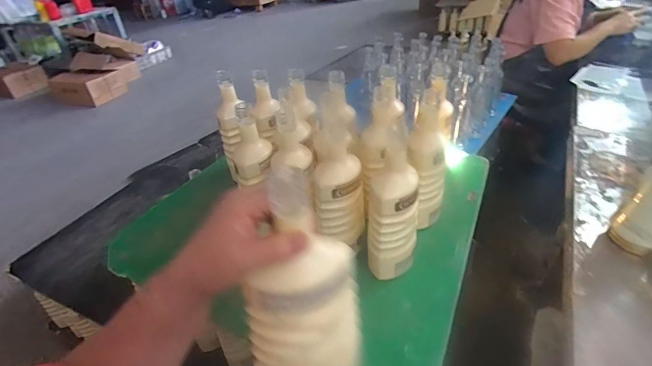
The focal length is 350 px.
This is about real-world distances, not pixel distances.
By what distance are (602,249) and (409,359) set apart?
0.446 m

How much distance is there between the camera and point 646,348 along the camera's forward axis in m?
0.503

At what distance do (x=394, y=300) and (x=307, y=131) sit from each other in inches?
14.08

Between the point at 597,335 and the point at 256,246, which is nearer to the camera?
the point at 256,246

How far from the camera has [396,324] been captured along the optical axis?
53.8 cm

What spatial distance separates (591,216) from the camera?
2.397ft

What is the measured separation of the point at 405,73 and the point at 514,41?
0.639 meters

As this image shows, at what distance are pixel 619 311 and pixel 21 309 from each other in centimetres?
191.8

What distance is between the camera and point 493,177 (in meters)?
1.941

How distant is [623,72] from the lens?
1.447 metres

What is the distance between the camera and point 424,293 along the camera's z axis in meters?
0.583

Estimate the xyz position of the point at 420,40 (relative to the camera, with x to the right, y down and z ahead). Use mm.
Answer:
(380, -573, 1425)

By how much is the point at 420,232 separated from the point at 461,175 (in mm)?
220

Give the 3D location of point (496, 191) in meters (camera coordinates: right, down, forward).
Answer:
(0.942, 0.049, 1.960)

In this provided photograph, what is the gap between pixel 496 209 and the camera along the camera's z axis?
1.902 meters

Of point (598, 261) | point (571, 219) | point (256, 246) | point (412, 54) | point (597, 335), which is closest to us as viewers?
point (256, 246)

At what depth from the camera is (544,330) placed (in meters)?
0.710

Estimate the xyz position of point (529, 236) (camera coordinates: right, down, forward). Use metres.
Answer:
(0.906, 0.240, 1.575)

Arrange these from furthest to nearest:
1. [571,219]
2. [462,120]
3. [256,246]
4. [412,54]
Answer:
[412,54], [462,120], [571,219], [256,246]

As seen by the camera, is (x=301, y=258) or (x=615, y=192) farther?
(x=615, y=192)

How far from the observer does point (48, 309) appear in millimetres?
1123

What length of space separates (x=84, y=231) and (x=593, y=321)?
131.1 cm

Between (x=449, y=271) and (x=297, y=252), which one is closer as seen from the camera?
(x=297, y=252)
